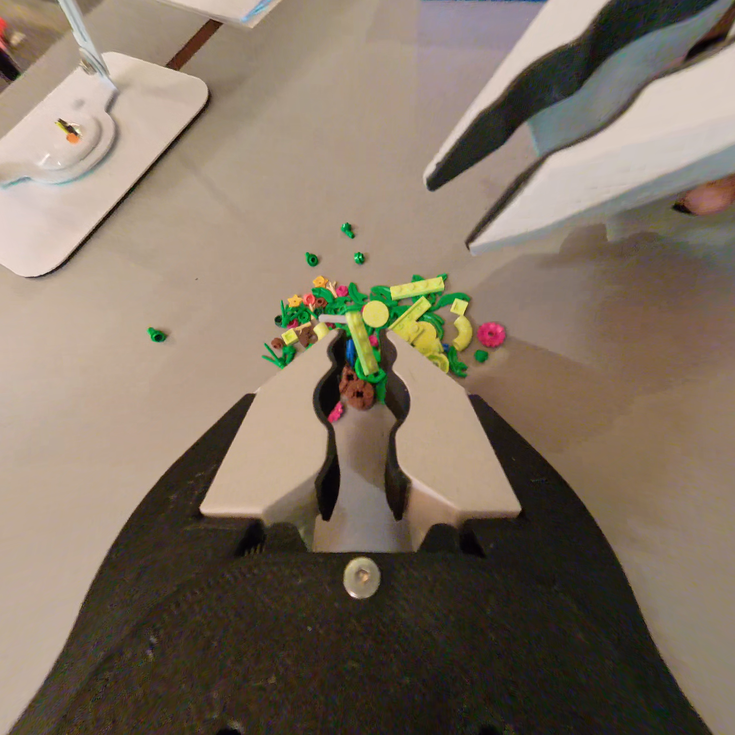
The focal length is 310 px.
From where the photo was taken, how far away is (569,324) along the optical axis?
0.177 metres

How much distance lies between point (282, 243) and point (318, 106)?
0.442 ft

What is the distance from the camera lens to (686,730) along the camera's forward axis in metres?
0.039

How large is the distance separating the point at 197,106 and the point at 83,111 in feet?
0.351

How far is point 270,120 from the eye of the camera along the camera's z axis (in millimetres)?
257

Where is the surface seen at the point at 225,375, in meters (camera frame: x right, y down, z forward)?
(-0.090, 0.005, 0.194)

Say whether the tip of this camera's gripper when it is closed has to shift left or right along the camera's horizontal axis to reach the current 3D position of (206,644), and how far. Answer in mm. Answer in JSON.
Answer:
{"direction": "left", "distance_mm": 22}

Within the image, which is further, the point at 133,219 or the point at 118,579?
the point at 133,219

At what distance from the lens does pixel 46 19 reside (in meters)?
1.736

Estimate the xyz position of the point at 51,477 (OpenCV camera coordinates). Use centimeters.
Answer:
(-19.2, 6.7, 18.7)

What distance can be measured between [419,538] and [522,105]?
0.175 metres

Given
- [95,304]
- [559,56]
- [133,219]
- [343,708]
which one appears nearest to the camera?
[343,708]

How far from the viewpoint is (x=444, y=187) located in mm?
216

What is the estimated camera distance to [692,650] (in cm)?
13.0

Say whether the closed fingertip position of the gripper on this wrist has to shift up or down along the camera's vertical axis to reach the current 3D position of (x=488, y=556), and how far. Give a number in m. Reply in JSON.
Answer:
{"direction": "down", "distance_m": 0.049}

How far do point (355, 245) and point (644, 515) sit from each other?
21.7cm

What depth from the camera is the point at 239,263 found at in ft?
0.717

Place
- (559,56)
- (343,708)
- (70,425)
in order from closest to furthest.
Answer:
(343,708) → (559,56) → (70,425)

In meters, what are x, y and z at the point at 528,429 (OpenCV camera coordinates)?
(0.086, 0.033, 0.164)

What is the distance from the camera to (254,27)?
0.973 feet

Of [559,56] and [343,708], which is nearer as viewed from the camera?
[343,708]

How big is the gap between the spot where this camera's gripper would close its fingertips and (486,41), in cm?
28.9

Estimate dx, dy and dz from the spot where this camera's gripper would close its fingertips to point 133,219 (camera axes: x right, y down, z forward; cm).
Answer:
(-18.4, -10.2, 9.0)

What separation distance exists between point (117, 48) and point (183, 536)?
1.615 feet

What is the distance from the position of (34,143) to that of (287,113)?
22.6 centimetres

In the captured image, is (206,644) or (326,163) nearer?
(206,644)

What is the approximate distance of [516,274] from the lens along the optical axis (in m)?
0.191
